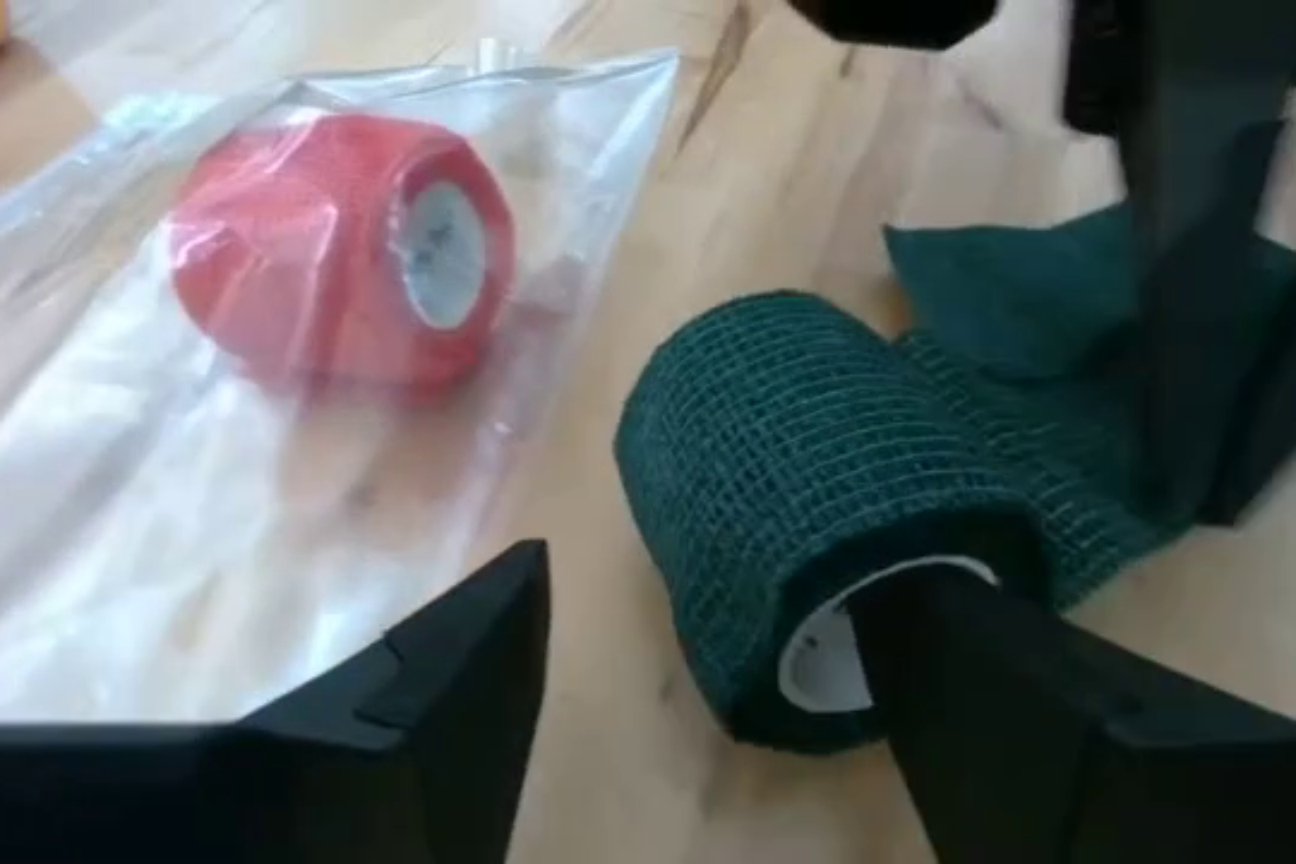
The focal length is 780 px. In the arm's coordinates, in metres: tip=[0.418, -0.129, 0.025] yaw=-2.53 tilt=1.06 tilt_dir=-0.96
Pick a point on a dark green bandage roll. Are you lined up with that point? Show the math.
Dark green bandage roll: pixel (814, 529)
Where the gripper would land, going straight down: (696, 575)
Offset right in the picture ≈ 0.012 m
Offset up in the picture ≈ -0.005 m, after correcting for the viewing angle (in raw pixels, the point is above the landing spot)
Picture right, in the arm's axes = (cos(yaw), sin(yaw)) = (cos(-2.53), sin(-2.53)) = (-0.819, -0.574)
Picture up, in the arm's axes = (-sin(yaw), cos(yaw)) = (0.574, -0.819)
Move = offset right × picture right + offset up × picture up = 0.012 × (-0.819, -0.574) + (-0.005) × (0.574, -0.819) = (-0.013, -0.003) m
Target = tip + move = (0.418, -0.129) + (-0.013, -0.003) = (0.405, -0.132) m
Length of the move = √((-0.013)² + (-0.003)²) = 0.013 m
Lined up (within 0.02 m)? 0.013 < 0.02, so yes
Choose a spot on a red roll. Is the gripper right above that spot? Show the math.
Red roll: pixel (344, 253)
Where the gripper would land, going straight down: (696, 575)
Offset right in the picture ≈ -0.064 m
Offset up in the picture ≈ 0.068 m
Picture right, in the arm's axes = (cos(yaw), sin(yaw)) = (cos(-2.53), sin(-2.53)) = (-0.819, -0.574)
Picture up, in the arm's axes = (-sin(yaw), cos(yaw)) = (0.574, -0.819)
Move = offset right × picture right + offset up × picture up = -0.064 × (-0.819, -0.574) + 0.068 × (0.574, -0.819) = (0.091, -0.019) m
Target = tip + move = (0.418, -0.129) + (0.091, -0.019) = (0.509, -0.148) m
Length of the move = √(0.091² + (-0.019)²) = 0.093 m
Lined up (within 0.02 m)? 0.093 ≥ 0.02, so no
